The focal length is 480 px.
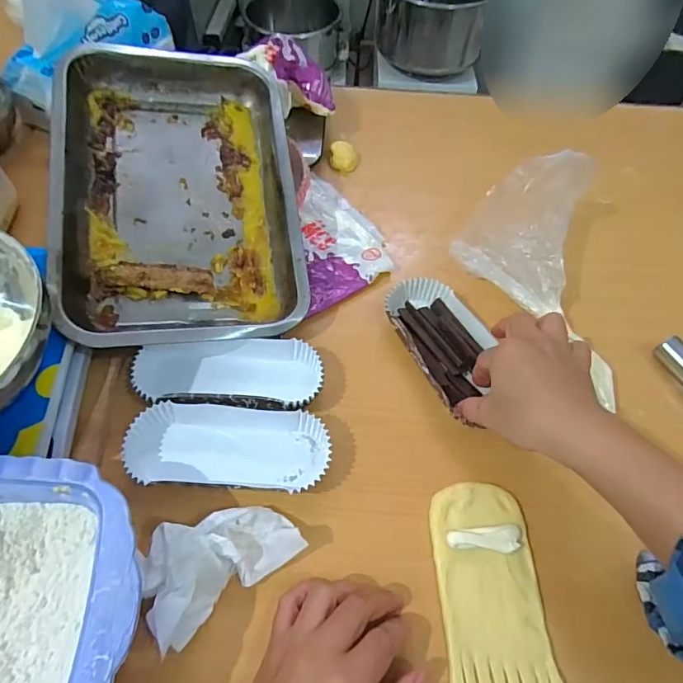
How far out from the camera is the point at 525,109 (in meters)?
1.52

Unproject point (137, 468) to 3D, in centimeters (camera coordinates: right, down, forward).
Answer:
(-14.8, 9.2, 34.8)

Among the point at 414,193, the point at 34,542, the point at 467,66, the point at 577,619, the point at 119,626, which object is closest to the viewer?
the point at 119,626

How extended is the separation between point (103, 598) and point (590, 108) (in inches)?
64.73

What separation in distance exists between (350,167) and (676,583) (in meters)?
0.48

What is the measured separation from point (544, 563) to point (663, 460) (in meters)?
0.15

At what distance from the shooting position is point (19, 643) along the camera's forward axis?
0.29 m

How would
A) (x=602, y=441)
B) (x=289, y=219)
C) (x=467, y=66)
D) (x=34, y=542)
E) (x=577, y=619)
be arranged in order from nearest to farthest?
(x=602, y=441)
(x=34, y=542)
(x=577, y=619)
(x=289, y=219)
(x=467, y=66)

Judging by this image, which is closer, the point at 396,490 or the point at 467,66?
the point at 396,490

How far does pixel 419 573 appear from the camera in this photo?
34.0cm

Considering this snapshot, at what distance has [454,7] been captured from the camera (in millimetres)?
1450

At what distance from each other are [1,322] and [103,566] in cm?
20.4

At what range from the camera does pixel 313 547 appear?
34.5 centimetres

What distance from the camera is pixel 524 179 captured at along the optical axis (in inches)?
17.76

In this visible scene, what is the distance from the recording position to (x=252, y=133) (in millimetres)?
499

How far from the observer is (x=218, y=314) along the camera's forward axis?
0.43 meters

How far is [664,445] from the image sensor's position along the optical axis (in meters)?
0.39

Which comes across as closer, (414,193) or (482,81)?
(414,193)

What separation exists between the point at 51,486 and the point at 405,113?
62.0 cm

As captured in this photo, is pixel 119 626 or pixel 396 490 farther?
pixel 396 490

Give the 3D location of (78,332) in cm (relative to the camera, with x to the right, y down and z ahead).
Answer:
(-20.4, -0.7, 37.2)

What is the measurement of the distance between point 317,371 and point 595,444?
0.20 m

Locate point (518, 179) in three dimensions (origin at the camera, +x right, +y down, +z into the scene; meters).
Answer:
(0.167, -0.153, 0.454)
